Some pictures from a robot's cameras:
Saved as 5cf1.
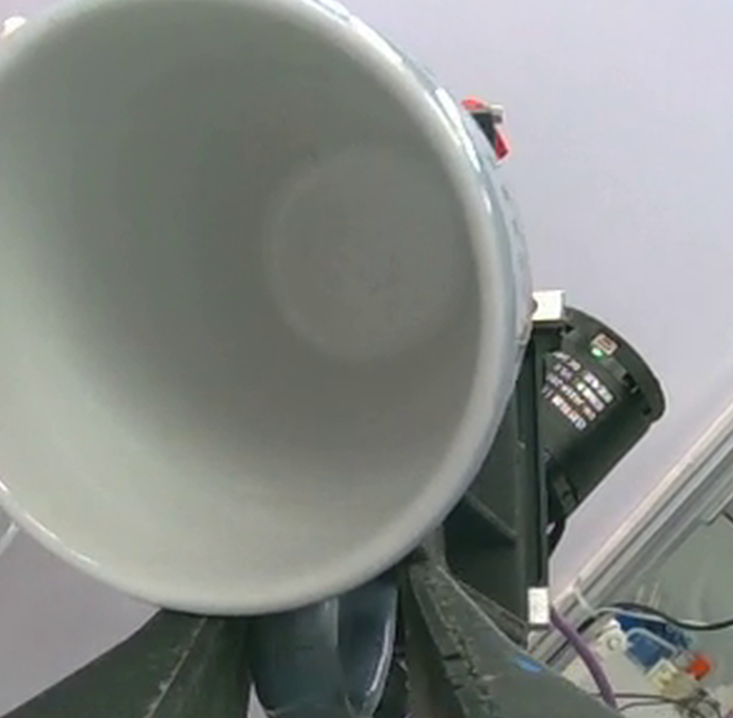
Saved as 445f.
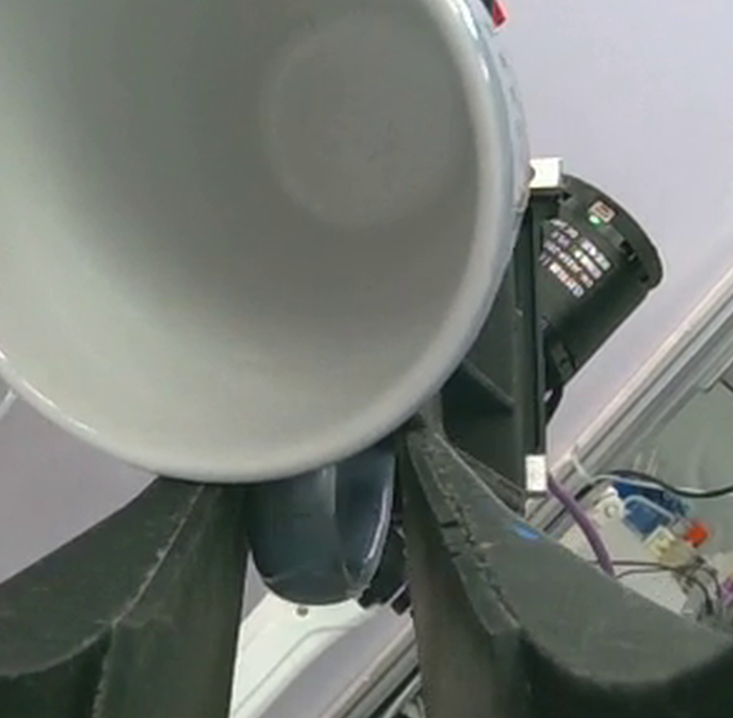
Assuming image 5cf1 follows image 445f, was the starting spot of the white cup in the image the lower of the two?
no
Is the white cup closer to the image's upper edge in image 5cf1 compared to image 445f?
no
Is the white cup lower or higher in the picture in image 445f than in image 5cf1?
higher
